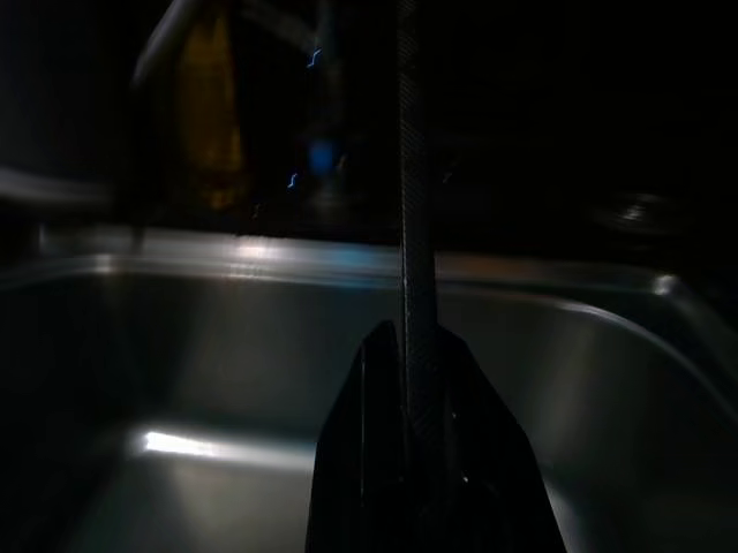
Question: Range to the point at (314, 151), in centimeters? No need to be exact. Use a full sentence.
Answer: Looking through the camera, the point at (314, 151) is about 33 cm away.

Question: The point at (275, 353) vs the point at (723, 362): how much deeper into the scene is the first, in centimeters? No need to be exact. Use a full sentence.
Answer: In this image, the point at (275, 353) is behind the point at (723, 362) by roughly 13 cm.

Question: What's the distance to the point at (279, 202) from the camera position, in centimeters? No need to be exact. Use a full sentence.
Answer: The image puts the point at (279, 202) at a depth of 40 cm.

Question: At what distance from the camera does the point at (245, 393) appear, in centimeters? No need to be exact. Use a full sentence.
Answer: The camera sees the point at (245, 393) at a depth of 41 cm.

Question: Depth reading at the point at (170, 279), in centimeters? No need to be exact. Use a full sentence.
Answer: The estimated depth of the point at (170, 279) from the camera is 38 cm.

